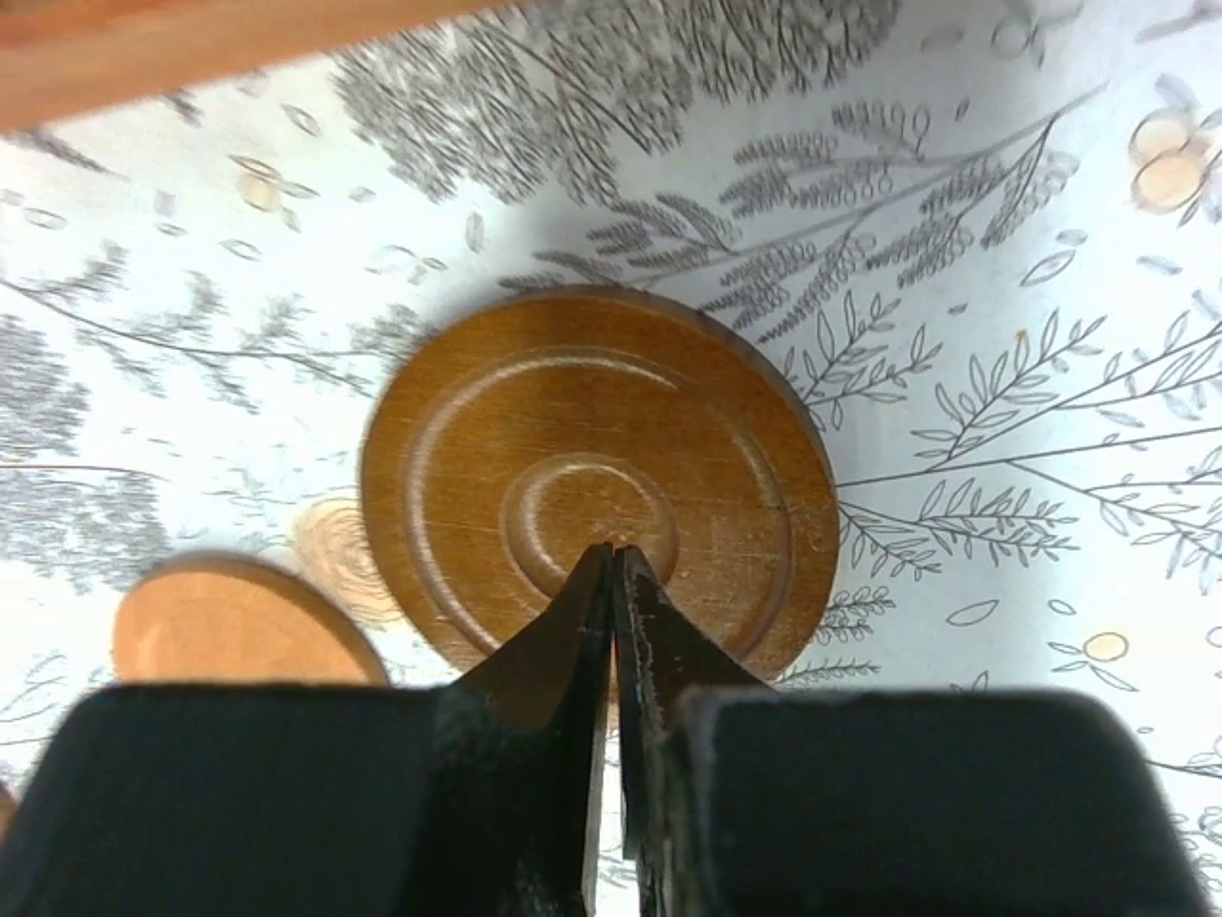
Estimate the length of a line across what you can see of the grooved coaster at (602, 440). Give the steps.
Physical size ≈ 10.5 cm
Edges: (359, 471), (832, 489)
Size in the image = √((832 − 359)² + (489 − 471)²) = 473 px
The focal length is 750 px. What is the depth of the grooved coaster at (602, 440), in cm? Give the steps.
Distance = focal length × physical size ÷ size in the image = 750 × 10.5 ÷ 473 = 16.6 cm
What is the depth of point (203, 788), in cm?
3.1
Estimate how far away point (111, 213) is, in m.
0.169
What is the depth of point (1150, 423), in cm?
14.3
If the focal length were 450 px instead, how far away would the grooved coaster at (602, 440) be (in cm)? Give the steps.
Distance = focal length × physical size ÷ size in the image = 450 × 10.5 ÷ 473 = 10.0 cm
